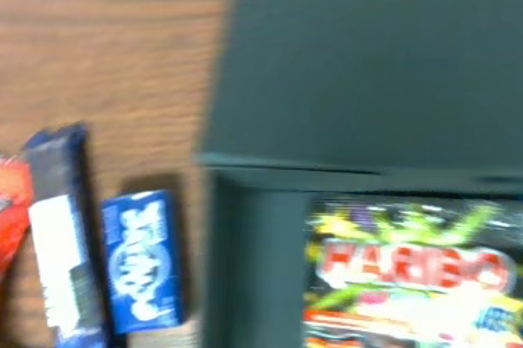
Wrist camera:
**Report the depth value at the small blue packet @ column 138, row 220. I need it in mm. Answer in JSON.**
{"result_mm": 254}

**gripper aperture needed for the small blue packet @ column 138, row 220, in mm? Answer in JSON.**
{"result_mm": 40}

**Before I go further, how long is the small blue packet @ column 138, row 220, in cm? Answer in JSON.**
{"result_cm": 7.6}

